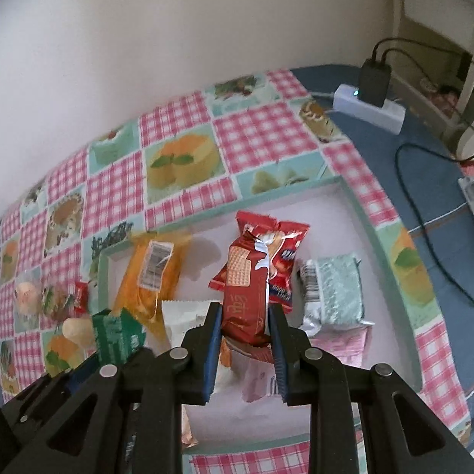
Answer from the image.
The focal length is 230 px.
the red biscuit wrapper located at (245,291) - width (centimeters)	2.3
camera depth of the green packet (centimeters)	14.0
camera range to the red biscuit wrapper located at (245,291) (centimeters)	11.8
